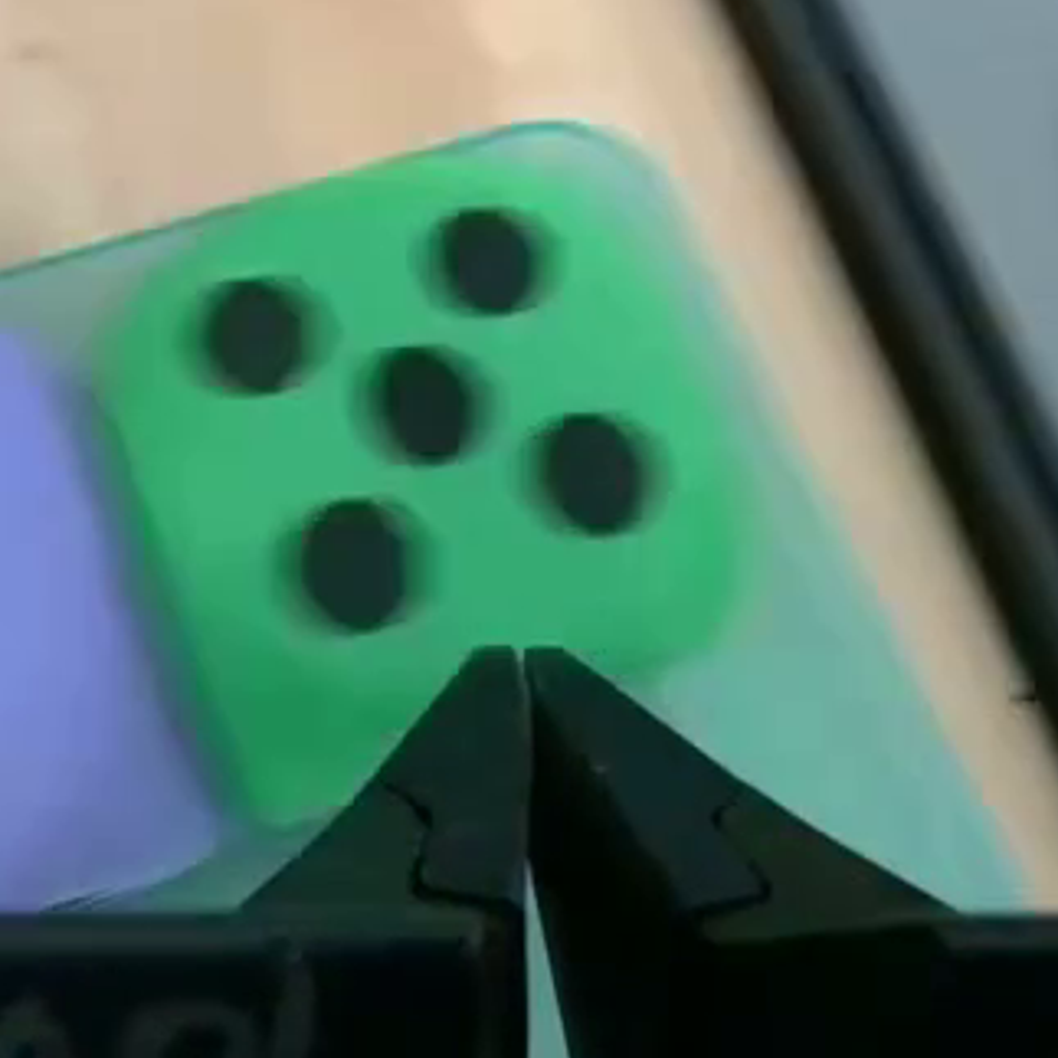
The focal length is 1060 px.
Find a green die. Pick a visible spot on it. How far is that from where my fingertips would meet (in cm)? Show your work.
Where the fingertips would meet: at (517, 694), depth ≈ 10.9 cm
Green die: at (407, 453), depth ≈ 13.3 cm
Forward = object depth - fingertip depth = 13.3 - 10.9 = 2.4 cm
Right of the fingertips ≈ -1.1 cm
Down from the fingertips ≈ -2.6 cm
Distance = √(forward² + right² + down²) = √(2.4² + (-1.1)² + (-2.6)²) = 3.7 cm
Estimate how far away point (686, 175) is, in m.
0.248
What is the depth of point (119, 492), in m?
0.131
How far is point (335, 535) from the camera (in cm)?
12.9
